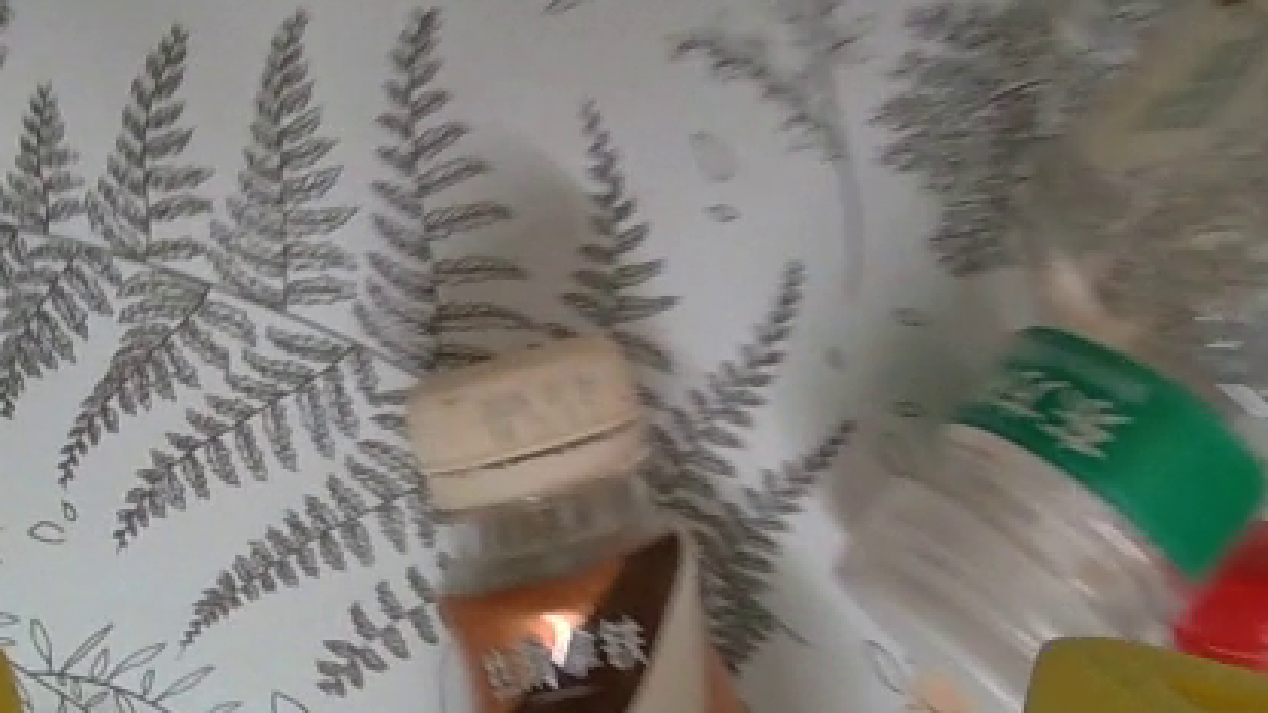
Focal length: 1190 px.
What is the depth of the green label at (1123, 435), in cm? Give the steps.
Physical span ≈ 1.8 cm
Edges: (1088, 488), (1163, 377)
Apparent span = sqrt((1163 - 1088)^2 + (488 - 377)^2) = 134 px
Depth = focal length * physical span / apparent span = 1190 * 1.8 / 134 = 16.0 cm
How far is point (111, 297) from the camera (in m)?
0.176
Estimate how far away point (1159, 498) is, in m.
0.155
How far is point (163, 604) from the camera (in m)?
0.178
